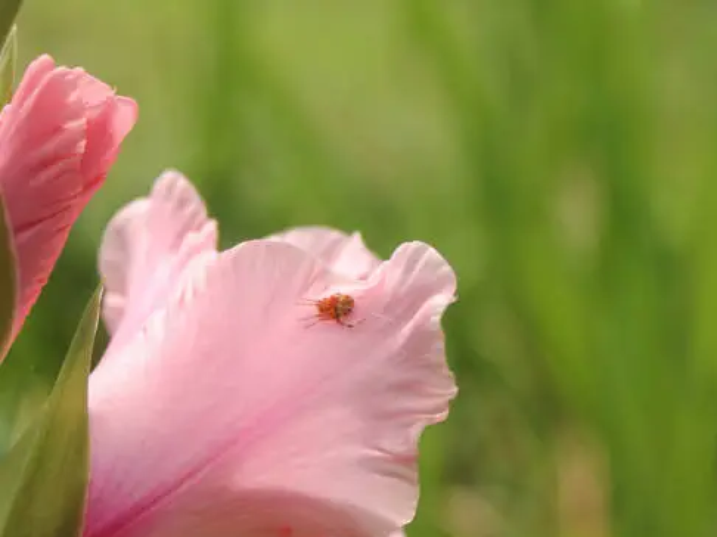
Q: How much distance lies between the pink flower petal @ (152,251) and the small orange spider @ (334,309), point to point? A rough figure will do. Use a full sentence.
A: The segment joining the pink flower petal @ (152,251) and the small orange spider @ (334,309) has a length of 4 cm.
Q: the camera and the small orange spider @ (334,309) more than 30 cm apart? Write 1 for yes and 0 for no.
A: 0
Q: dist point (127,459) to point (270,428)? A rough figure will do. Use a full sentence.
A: The vector from point (127,459) to point (270,428) has a length of 2 cm.
